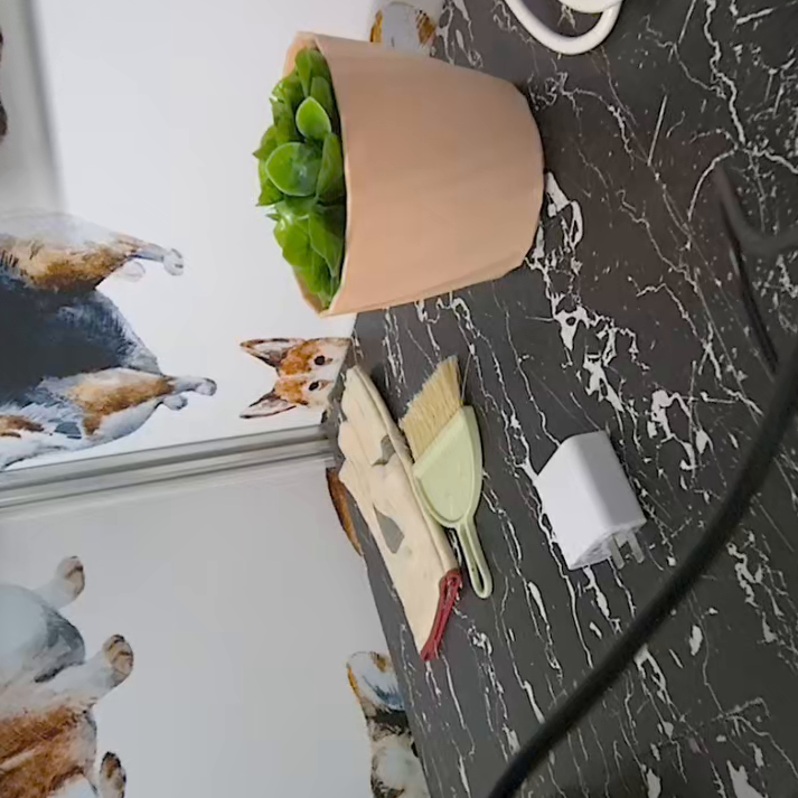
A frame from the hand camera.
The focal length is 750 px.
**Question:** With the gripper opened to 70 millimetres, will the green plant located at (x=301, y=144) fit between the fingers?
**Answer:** yes

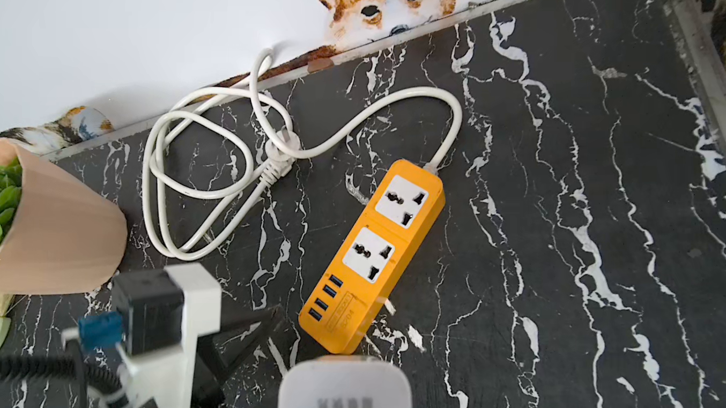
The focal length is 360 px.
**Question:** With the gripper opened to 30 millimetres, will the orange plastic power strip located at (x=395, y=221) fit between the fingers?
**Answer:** no

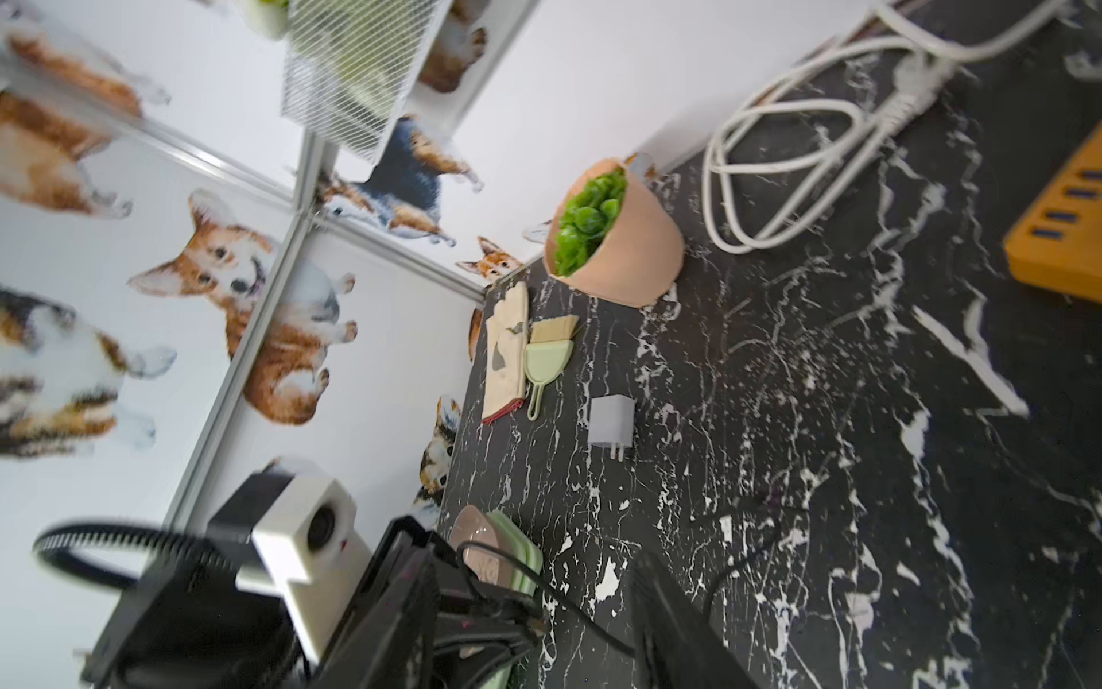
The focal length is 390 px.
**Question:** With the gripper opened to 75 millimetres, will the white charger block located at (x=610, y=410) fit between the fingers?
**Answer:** yes

